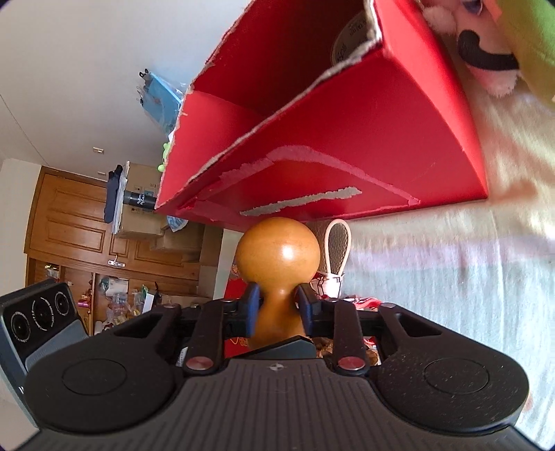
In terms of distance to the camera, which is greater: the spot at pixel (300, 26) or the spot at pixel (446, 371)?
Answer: the spot at pixel (300, 26)
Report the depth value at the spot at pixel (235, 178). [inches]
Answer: 5.3 in
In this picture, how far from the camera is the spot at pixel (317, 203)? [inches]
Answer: 6.5 in
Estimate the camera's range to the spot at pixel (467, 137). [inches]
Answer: 3.5 in
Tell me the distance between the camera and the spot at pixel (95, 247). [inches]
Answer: 62.7 in
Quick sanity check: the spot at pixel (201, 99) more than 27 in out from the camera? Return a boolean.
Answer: false
